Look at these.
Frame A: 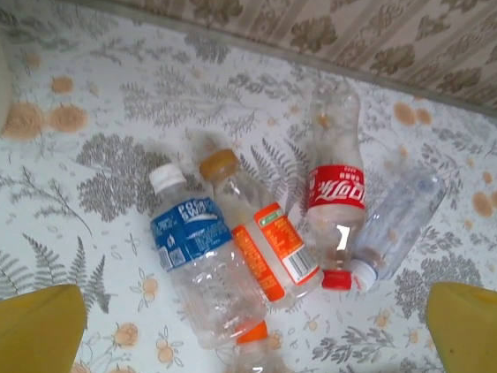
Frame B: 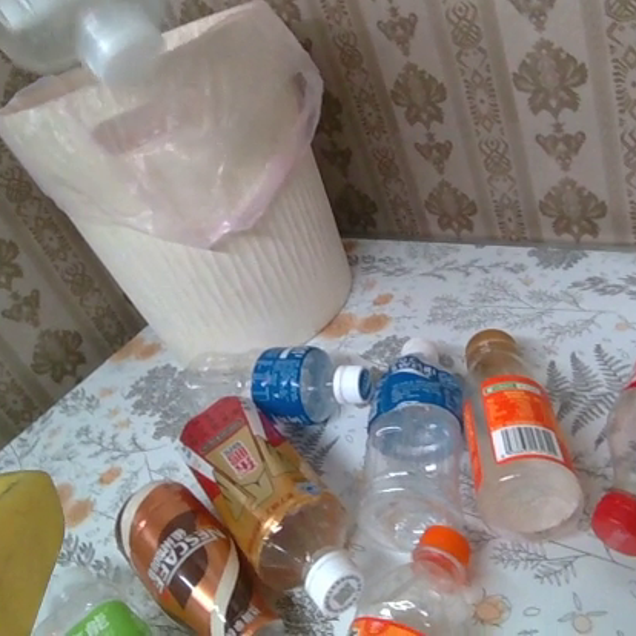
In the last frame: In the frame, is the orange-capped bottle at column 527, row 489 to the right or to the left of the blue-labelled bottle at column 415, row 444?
right
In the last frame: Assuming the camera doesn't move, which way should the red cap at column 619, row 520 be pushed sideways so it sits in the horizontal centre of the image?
left
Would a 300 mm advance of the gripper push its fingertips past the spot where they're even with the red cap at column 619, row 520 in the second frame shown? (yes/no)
yes
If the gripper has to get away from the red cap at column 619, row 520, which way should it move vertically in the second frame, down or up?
up
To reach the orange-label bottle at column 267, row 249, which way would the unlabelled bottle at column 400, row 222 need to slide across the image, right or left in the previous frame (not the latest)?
left
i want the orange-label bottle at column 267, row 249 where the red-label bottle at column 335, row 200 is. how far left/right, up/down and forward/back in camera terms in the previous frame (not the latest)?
right by 73 mm, up by 41 mm, forward by 45 mm
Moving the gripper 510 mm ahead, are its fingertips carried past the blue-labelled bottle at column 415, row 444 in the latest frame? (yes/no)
yes
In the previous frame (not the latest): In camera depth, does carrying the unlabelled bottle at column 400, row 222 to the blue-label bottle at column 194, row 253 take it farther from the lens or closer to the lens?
closer
